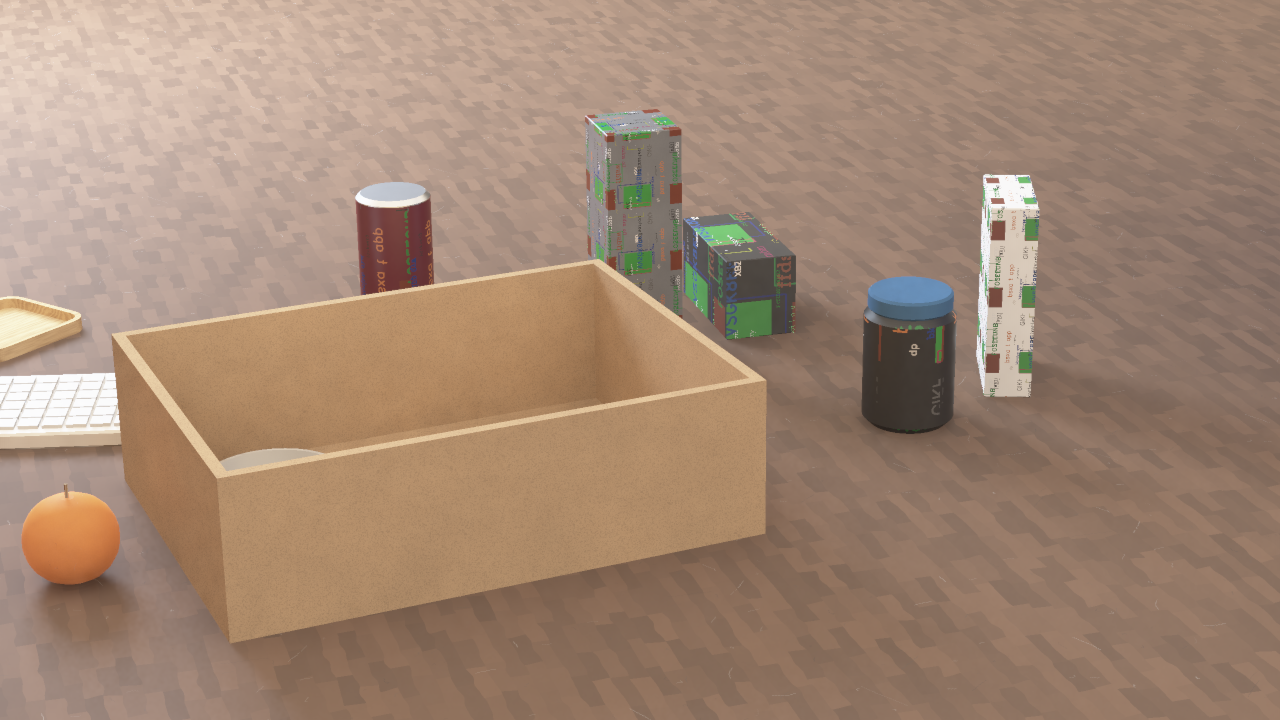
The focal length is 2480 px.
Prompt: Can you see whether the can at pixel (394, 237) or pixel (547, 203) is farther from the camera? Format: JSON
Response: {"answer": "pixel (547, 203)"}

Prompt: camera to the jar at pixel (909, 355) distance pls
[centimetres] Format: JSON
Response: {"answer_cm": 194}

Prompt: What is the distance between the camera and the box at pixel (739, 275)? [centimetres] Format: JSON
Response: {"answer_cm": 216}

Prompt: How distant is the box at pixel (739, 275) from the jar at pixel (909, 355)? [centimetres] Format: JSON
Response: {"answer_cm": 26}

